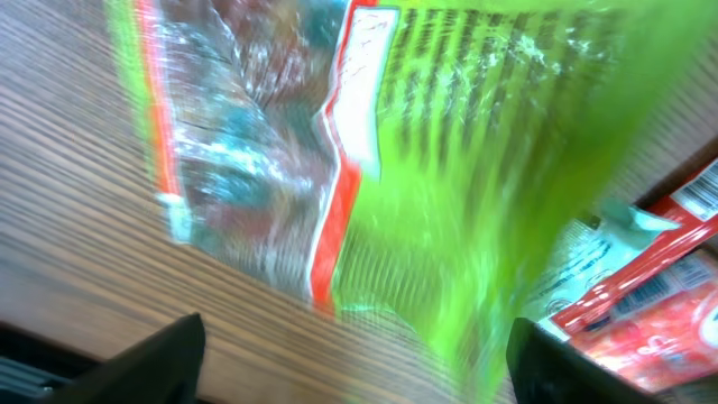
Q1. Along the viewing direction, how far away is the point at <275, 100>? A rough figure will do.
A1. 0.15 m

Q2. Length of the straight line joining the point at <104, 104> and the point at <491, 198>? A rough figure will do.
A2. 0.17 m

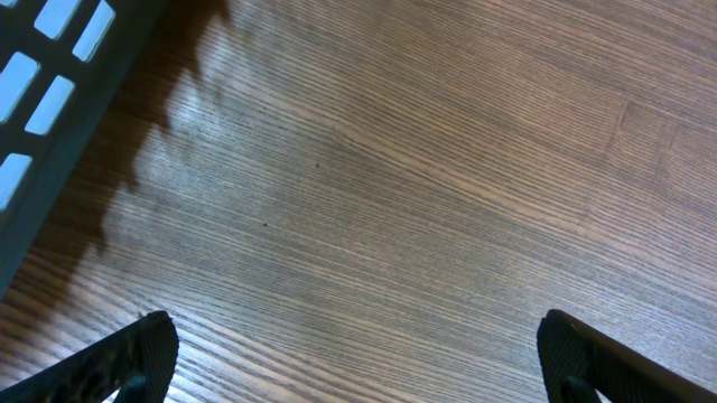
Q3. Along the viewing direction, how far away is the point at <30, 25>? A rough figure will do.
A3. 0.12 m

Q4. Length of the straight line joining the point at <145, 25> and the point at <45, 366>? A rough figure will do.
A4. 0.19 m

